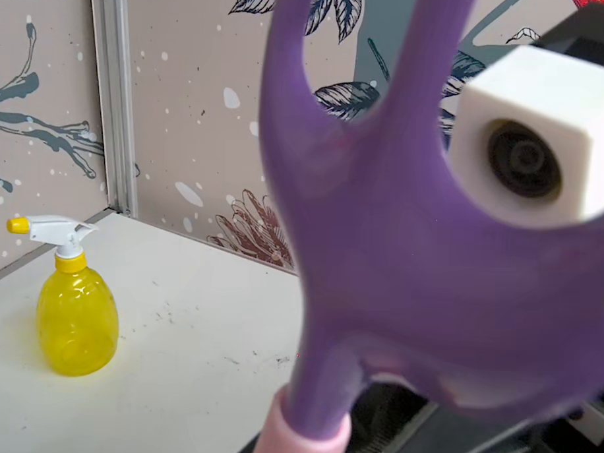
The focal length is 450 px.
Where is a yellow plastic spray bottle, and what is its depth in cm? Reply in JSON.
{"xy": [78, 324], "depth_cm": 49.8}
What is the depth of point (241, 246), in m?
0.883
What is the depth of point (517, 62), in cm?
9.9
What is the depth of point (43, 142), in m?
0.748
